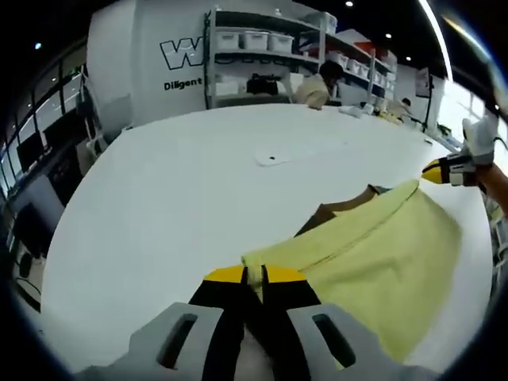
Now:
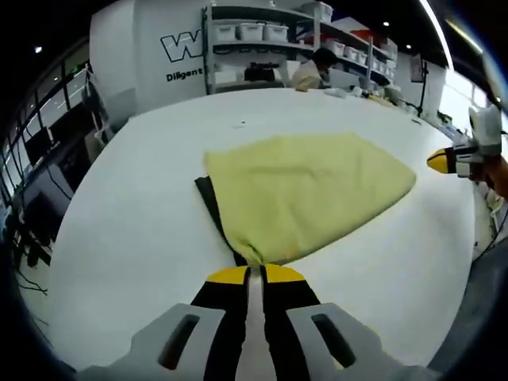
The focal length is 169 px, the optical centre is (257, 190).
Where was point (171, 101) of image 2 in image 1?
[168, 111]
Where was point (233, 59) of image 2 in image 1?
[235, 70]
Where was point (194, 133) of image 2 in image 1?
[200, 172]
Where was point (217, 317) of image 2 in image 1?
on the gripper
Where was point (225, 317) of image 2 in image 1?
on the gripper
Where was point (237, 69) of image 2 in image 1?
[239, 80]
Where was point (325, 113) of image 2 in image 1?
[356, 141]
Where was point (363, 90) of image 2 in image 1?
[374, 108]
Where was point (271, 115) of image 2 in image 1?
[301, 145]
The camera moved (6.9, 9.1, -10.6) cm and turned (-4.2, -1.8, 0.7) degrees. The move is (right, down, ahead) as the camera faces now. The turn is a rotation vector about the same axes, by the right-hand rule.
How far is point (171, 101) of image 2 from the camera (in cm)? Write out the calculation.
Same point in image 1: (168, 111)
Lens distortion: too large to triangulate
Depth by eye: about 195.1 cm
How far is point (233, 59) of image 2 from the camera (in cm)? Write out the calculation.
Same point in image 1: (235, 70)
Lens distortion: too large to triangulate
Depth by eye: about 193.3 cm
